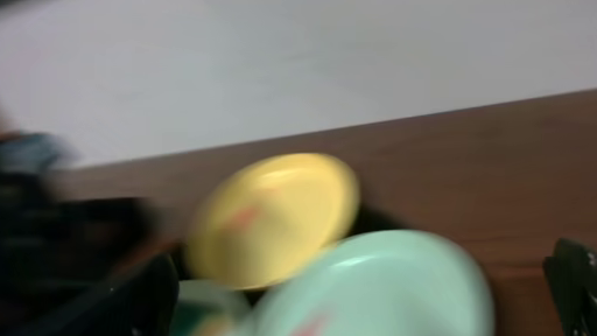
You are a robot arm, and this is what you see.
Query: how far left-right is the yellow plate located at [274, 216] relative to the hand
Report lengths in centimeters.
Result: Left by 9.1 centimeters
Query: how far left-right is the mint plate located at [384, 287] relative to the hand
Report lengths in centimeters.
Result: Right by 2.5 centimeters
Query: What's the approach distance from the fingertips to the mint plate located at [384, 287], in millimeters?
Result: 159 millimeters
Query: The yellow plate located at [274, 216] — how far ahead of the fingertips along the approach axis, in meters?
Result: 0.286 meters
